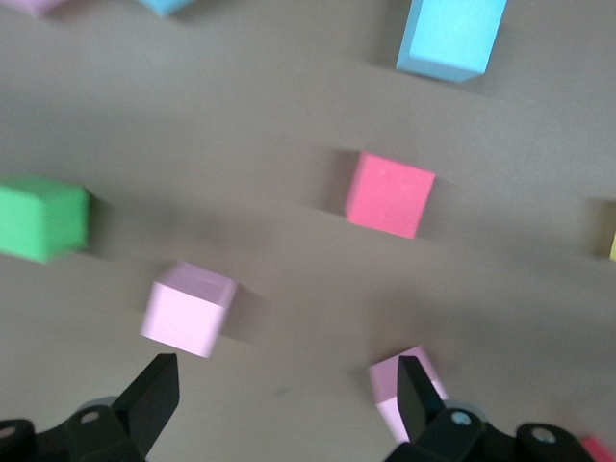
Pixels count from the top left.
In 3D, how far are the fingertips from the light blue block located at [449, 34]?
Looks like 10.7 inches.
In 3D, how far are the fingertips from the pink block located at [191, 297]?
Looks like 8.2 inches.
In 3D, how far are the fingertips from the dimpled foam pink cube located at [383, 372]?
Looks like 11.0 inches.
In 3D, how far are the fingertips from the green cube located at [43, 212]?
Looks like 11.6 inches.
